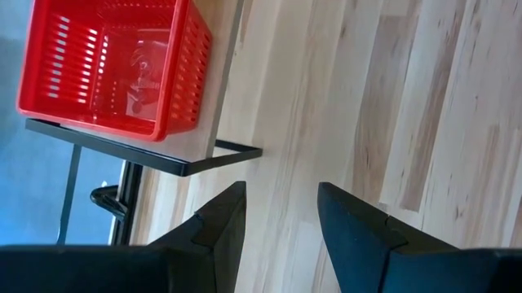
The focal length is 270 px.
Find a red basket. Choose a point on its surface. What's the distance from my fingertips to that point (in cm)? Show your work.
Where the fingertips would meet: pixel (287, 195), depth ≈ 11.0 cm
Red basket: pixel (118, 52), depth ≈ 26.7 cm
Forward = object depth - fingertip depth = 26.7 - 11.0 = 15.7 cm
Right of the fingertips ≈ -15.7 cm
Down from the fingertips ≈ -11.8 cm
Total distance = √(forward² + right² + down²) = √(15.7² + (-15.7)² + (-11.8)²) = 25.1 cm
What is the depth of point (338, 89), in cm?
34.4
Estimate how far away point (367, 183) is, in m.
0.329
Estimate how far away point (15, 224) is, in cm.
181.2
